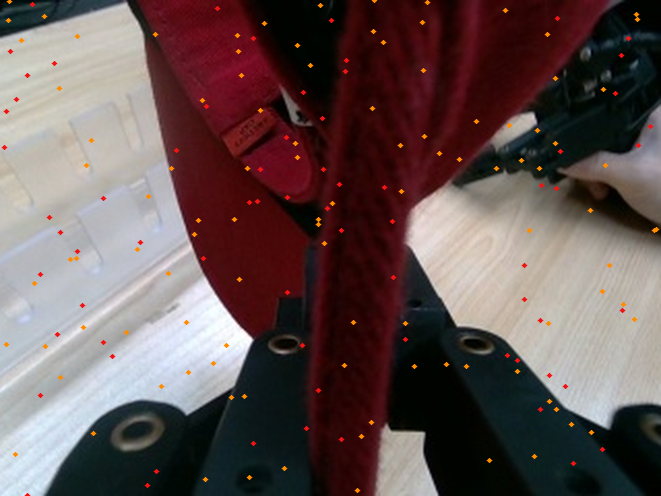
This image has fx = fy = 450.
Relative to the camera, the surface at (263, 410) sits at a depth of 2.4 in.
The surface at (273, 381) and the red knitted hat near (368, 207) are 1.3 in apart.
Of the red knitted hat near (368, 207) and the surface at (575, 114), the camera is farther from the surface at (575, 114).
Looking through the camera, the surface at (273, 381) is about 2.7 in away.
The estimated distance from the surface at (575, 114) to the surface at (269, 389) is 14.9 in.
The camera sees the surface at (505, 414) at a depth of 2.4 in.
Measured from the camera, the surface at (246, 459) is 2.1 in away.
